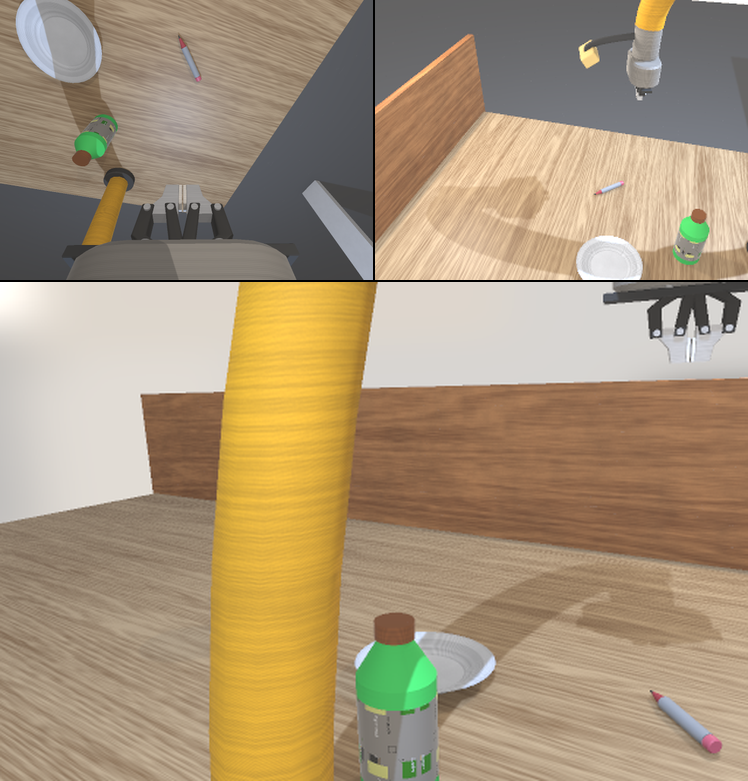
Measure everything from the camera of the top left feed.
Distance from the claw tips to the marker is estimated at twelve inches.
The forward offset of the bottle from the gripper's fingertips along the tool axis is eight inches.
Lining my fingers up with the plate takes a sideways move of nine inches left.
